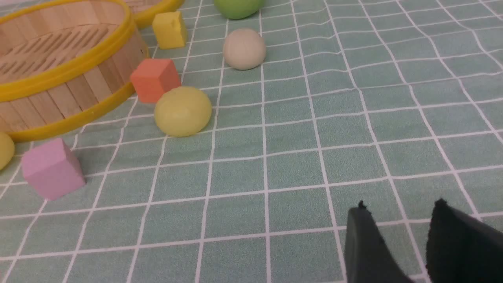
How about the cream bun at column 243, row 48, does it exceed 0.02 m across?
Yep.
Quick one: depth of the cream bun at column 243, row 48? Tell me briefly.
Close to 0.398 m.
what's the real distance the yellow bun at column 183, row 111 to the cream bun at column 243, row 48
Answer in a sentence.
It's about 0.115 m.
